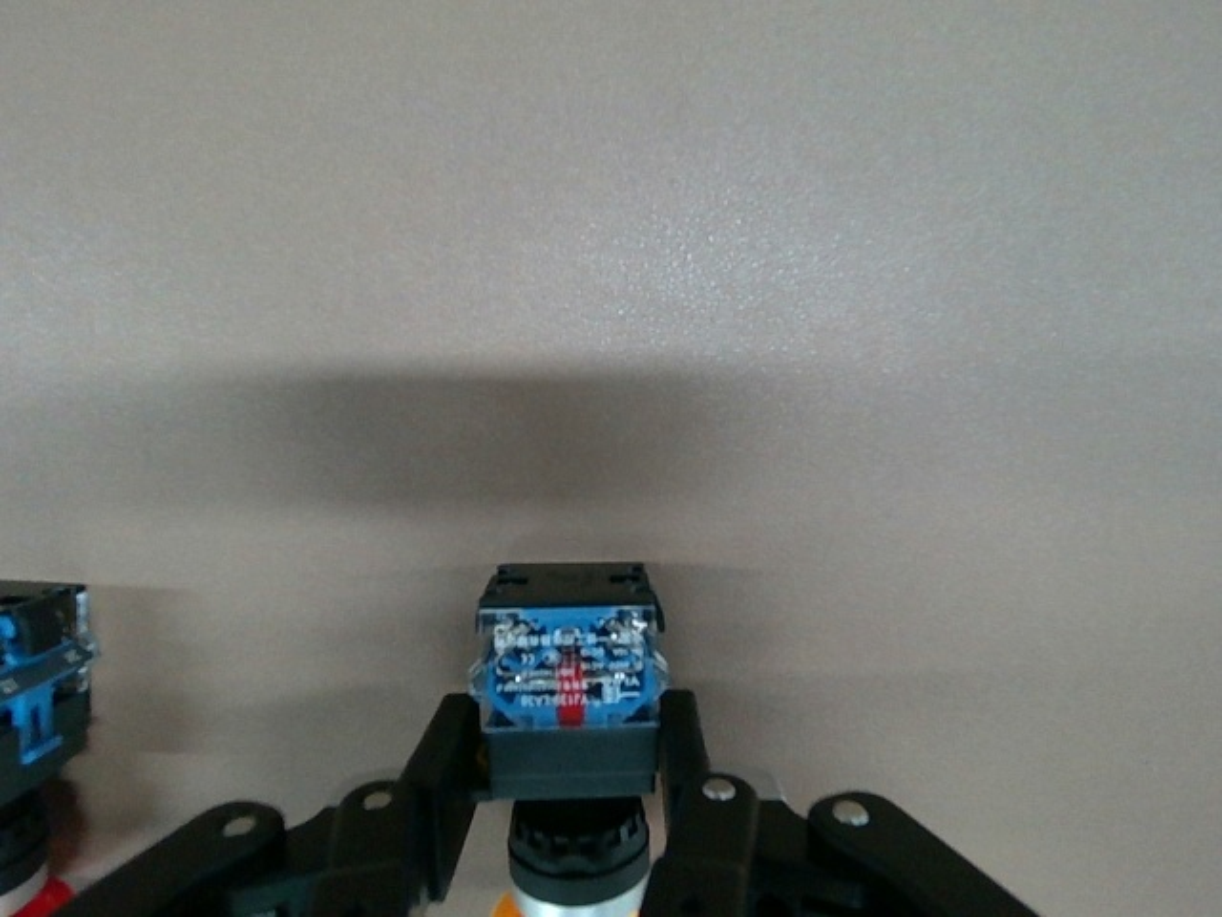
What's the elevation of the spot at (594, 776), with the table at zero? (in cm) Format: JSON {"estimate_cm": 2.7}
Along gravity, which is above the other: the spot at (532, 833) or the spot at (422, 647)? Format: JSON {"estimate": "spot at (532, 833)"}
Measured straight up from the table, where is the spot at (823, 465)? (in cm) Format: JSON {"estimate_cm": 0.0}
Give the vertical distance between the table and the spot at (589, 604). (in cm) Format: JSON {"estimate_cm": 2.0}
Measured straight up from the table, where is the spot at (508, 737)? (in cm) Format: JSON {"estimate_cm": 2.8}
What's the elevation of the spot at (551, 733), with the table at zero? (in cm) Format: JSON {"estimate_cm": 2.8}
